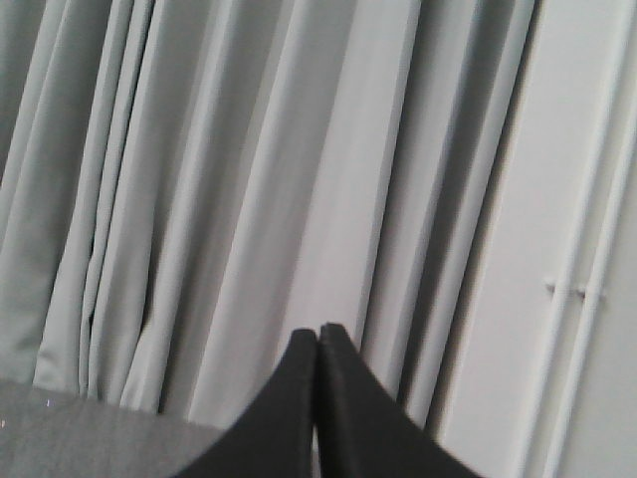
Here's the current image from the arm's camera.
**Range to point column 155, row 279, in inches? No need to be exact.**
31 in

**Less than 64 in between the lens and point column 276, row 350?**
yes

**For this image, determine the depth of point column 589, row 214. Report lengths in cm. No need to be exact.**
74 cm

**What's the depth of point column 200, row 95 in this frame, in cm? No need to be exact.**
77 cm

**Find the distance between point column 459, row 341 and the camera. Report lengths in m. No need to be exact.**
0.77 m

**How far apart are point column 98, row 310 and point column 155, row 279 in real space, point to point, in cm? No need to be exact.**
9 cm

